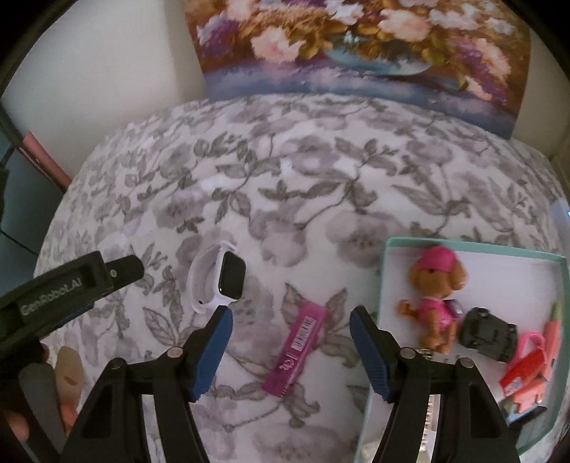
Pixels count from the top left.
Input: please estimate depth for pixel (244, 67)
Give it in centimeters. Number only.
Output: 27.0
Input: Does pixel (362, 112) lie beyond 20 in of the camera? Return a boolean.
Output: false
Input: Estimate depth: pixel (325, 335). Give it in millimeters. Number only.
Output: 159
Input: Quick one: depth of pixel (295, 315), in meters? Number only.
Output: 0.169
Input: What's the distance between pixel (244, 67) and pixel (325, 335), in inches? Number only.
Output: 16.1
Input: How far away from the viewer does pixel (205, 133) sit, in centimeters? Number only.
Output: 29.3
